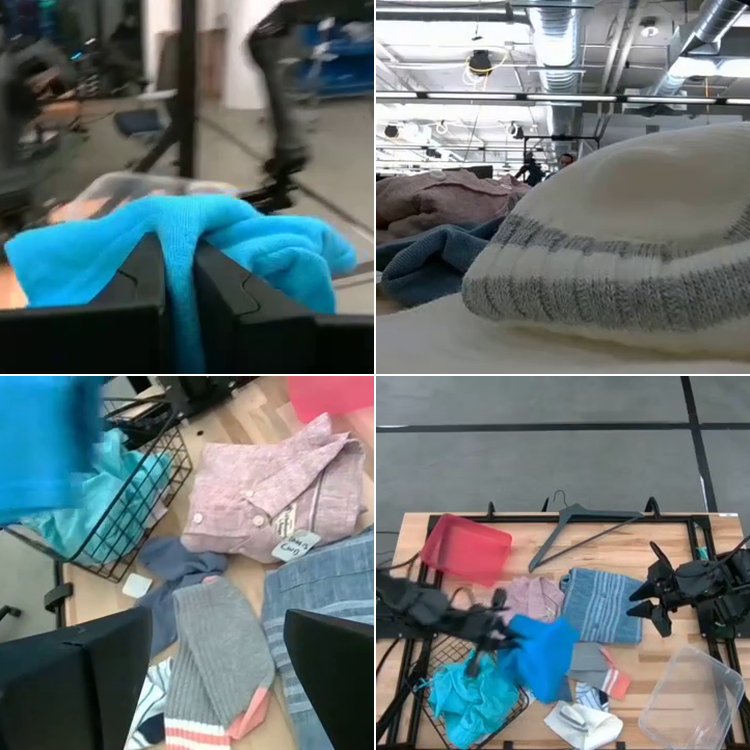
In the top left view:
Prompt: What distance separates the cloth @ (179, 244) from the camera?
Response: 9.4 cm

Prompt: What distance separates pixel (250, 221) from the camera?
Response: 11.1 cm

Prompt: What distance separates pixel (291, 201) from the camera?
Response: 82.8 cm

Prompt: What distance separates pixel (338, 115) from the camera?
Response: 450.1 cm

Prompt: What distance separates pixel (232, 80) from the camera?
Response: 455.4 cm

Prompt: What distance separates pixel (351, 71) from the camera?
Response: 442.6 cm

